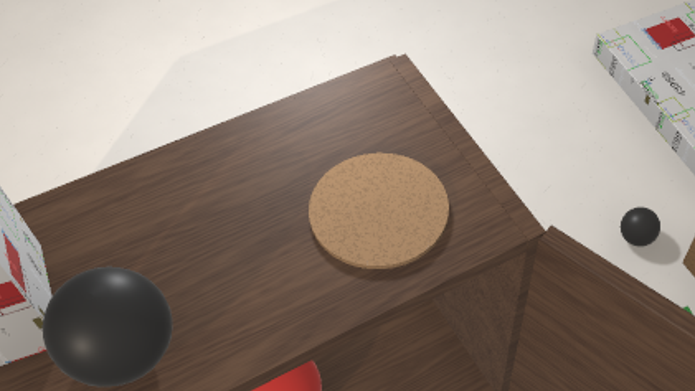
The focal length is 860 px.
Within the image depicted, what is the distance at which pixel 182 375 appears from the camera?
1.632 feet

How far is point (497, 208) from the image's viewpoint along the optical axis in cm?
55.1

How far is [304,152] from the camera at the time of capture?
0.590 meters

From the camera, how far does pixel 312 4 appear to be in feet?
3.536

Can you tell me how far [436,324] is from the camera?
784mm

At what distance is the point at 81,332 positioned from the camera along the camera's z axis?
1.480 ft

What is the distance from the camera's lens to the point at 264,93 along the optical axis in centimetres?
99.3
